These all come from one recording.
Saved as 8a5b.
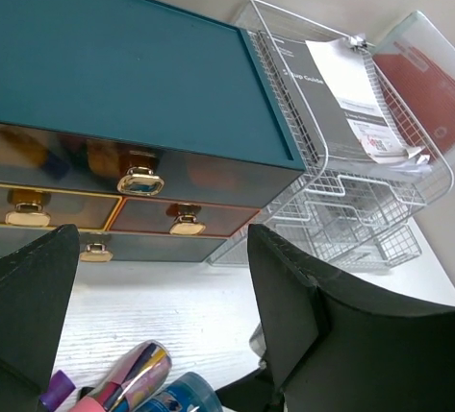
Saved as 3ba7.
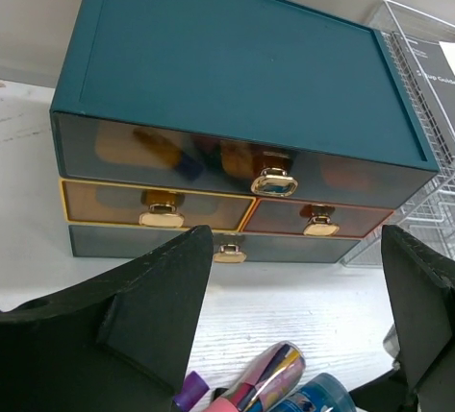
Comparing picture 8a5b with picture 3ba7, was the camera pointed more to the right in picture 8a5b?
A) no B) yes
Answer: B) yes
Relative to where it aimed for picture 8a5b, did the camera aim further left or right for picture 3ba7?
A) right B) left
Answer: B) left
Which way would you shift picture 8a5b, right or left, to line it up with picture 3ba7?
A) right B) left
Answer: A) right
